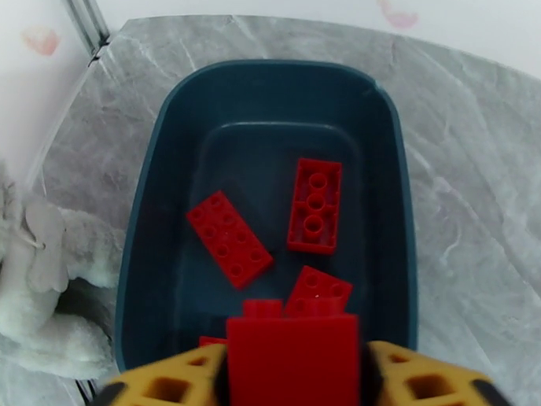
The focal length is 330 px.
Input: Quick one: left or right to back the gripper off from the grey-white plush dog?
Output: right
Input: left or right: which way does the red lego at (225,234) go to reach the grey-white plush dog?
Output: left
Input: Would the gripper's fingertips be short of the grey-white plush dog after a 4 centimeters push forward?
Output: yep
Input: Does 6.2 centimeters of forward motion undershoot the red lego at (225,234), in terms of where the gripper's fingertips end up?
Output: yep
